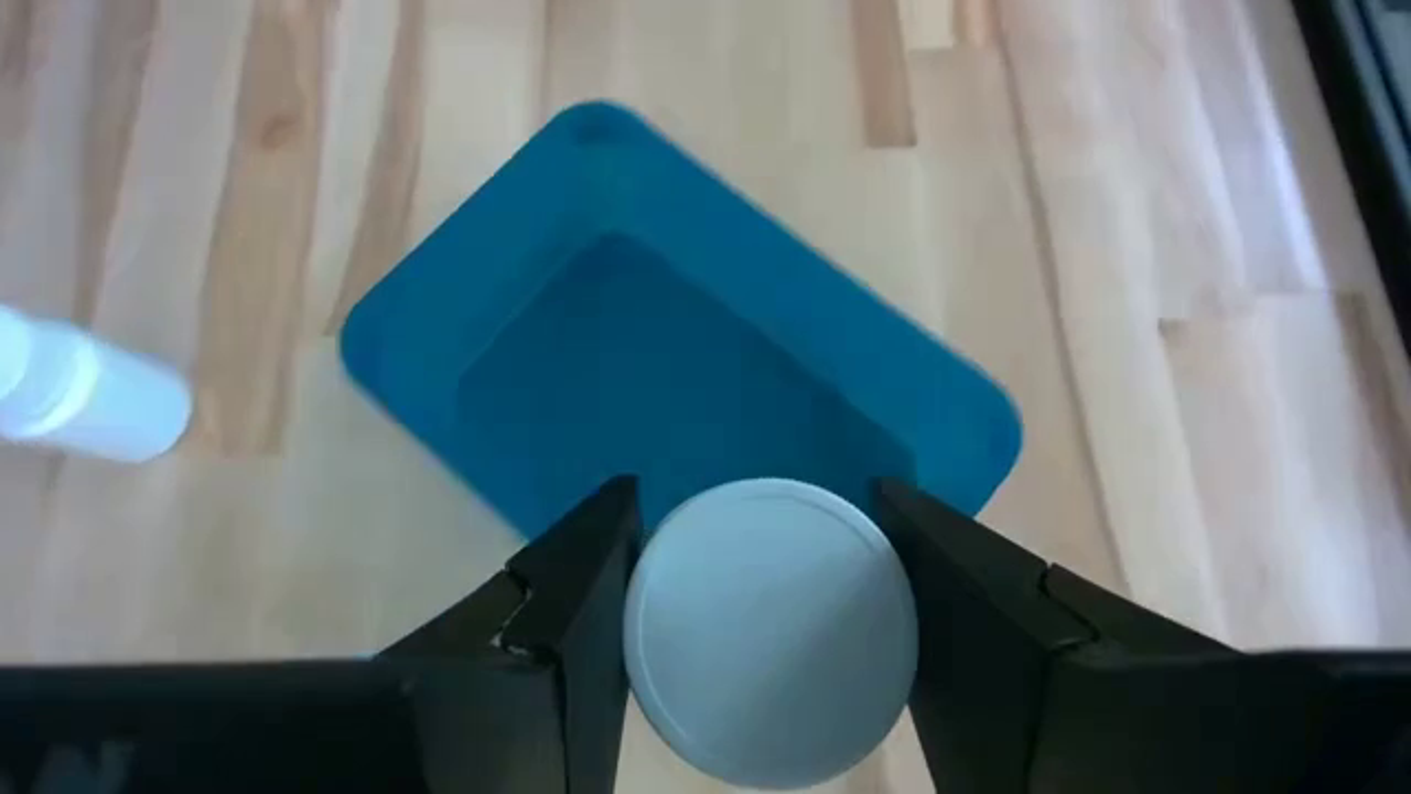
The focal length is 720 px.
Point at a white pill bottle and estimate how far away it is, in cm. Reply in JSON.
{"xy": [95, 400], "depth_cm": 23.9}
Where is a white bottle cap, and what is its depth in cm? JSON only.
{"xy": [772, 607], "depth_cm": 8.4}
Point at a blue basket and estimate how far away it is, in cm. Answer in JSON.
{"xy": [609, 331], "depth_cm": 29.1}
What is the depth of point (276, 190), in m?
0.31
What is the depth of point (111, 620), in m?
0.26
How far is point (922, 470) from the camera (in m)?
0.27
